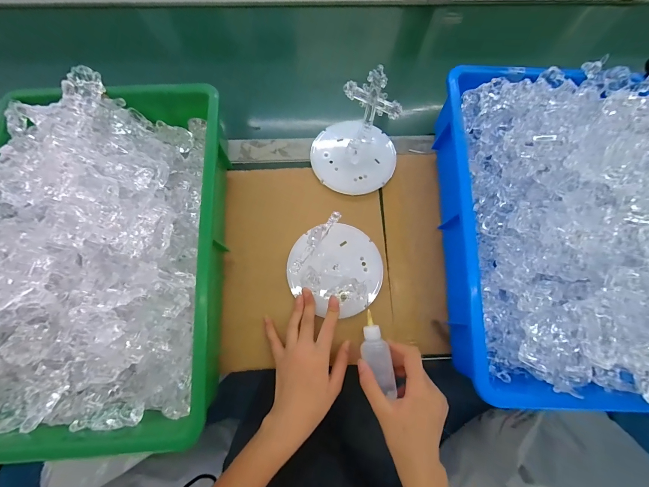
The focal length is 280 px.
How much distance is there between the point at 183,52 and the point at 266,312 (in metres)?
1.019

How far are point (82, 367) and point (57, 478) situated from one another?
41.8 cm

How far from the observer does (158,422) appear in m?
0.301

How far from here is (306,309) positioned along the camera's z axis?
0.365m

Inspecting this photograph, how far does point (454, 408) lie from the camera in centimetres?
92.8

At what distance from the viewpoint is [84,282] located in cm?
31.0

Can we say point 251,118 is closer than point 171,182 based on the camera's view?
No

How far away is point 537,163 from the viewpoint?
338 millimetres

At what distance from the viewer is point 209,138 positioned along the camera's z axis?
347 millimetres

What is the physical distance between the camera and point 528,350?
0.304 meters

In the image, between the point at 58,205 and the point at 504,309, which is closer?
the point at 58,205

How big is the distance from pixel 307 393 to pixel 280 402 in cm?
3.3

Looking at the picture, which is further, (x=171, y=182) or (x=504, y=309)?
(x=171, y=182)

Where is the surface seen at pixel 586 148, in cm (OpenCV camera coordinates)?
(30.0, -10.9, 32.3)

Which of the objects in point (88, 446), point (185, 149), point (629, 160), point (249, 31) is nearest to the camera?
point (88, 446)

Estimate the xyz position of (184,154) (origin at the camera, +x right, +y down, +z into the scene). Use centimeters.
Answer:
(-19.8, -12.6, 39.6)

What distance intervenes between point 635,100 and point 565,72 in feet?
0.299

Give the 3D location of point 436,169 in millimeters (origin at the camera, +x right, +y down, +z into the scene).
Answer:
(177, -117, 443)

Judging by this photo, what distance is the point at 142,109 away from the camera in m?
0.390

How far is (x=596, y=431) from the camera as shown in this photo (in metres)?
0.625

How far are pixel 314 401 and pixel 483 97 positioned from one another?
16.87 inches

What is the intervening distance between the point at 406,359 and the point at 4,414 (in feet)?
1.372

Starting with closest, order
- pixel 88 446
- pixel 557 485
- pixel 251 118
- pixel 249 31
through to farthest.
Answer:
pixel 88 446 < pixel 557 485 < pixel 249 31 < pixel 251 118
